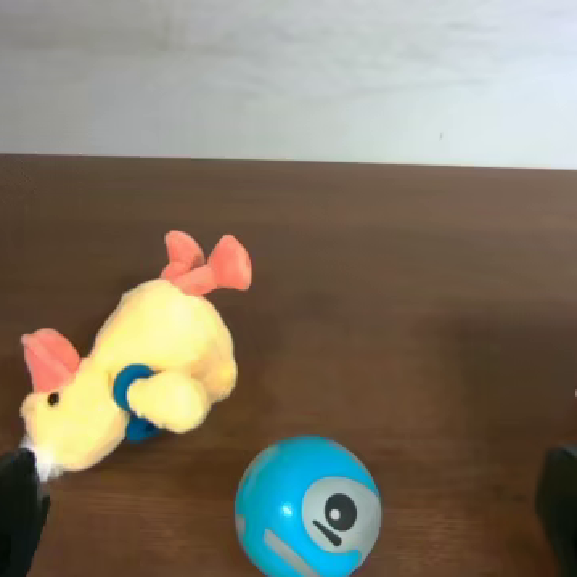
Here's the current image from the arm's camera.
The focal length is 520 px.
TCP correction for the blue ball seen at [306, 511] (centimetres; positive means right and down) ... 0.4, 8.1
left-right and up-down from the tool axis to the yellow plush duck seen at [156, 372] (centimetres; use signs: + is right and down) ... -6.9, 7.8
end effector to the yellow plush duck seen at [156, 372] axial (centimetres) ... 14.4
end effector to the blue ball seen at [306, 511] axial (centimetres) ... 6.2
